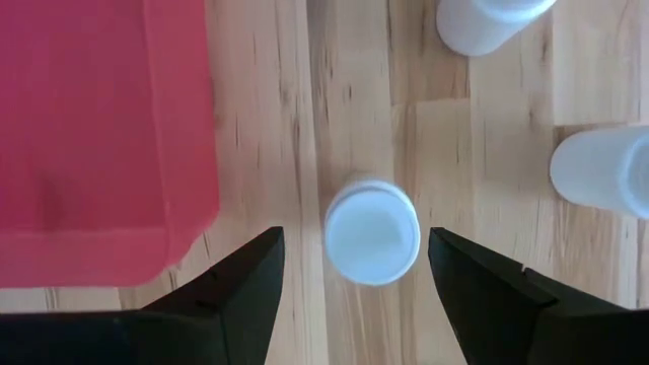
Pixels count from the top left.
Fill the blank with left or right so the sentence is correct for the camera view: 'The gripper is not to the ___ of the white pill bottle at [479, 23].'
right

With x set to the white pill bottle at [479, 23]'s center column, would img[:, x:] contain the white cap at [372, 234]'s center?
no

